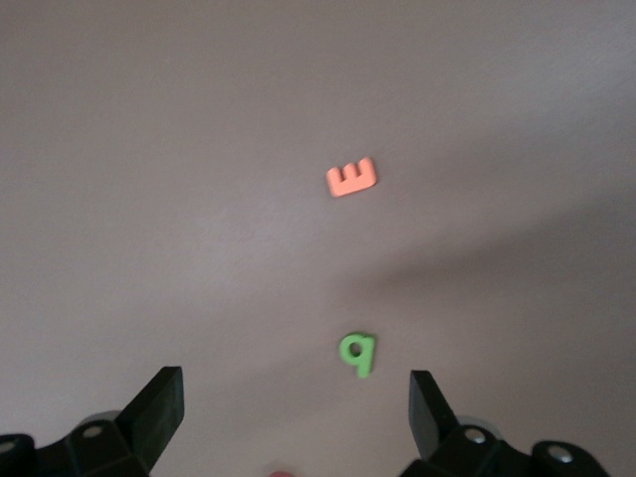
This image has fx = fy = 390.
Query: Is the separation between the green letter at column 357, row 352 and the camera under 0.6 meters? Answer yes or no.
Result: yes
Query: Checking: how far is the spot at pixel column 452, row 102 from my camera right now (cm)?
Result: 26.3
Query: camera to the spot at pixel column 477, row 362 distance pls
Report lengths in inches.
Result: 11.0
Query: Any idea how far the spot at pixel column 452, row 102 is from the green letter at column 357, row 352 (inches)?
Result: 7.6
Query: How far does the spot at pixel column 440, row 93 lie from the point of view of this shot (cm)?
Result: 26.4
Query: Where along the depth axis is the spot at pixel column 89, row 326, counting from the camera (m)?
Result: 0.346
